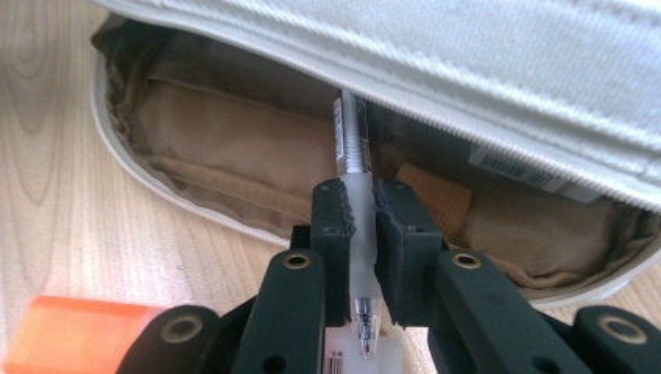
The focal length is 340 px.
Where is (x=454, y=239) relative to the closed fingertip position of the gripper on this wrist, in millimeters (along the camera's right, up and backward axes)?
(35, -12, -8)

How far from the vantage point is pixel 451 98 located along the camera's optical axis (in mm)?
72

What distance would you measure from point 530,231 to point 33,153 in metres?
0.21

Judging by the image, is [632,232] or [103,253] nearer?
[632,232]

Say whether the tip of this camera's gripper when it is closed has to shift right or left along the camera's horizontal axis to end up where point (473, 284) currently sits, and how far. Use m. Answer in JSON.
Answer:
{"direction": "right", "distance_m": 0.017}

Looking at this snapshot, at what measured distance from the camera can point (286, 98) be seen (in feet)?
0.50

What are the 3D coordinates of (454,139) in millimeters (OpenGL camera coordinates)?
(48, 18, -130)

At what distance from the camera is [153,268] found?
0.424 feet

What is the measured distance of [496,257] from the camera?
0.393 ft

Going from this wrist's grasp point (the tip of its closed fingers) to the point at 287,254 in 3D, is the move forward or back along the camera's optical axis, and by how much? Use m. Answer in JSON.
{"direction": "back", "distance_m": 0.042}

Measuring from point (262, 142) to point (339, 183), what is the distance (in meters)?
0.06

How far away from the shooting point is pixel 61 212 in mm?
142

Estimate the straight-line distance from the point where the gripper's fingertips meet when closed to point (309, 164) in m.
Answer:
0.04

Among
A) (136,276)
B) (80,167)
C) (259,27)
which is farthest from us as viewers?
(80,167)

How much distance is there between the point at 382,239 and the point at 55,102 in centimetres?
18.1

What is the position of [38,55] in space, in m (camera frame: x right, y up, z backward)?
(-0.159, 0.071, -0.183)

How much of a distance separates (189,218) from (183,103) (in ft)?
0.18

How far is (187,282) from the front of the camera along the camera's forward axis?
4.97 inches

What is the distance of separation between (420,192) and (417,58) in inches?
2.40

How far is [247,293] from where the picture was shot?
4.84 inches

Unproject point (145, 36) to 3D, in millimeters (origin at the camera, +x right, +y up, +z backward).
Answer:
(-93, 76, -170)

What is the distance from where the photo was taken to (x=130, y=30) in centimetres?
16.7

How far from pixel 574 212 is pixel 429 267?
8.4 centimetres

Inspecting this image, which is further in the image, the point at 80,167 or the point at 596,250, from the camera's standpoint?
the point at 80,167

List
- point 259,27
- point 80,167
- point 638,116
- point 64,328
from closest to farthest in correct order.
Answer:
point 638,116, point 259,27, point 64,328, point 80,167

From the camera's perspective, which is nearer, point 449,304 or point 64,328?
point 449,304

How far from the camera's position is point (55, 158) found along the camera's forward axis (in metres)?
0.15
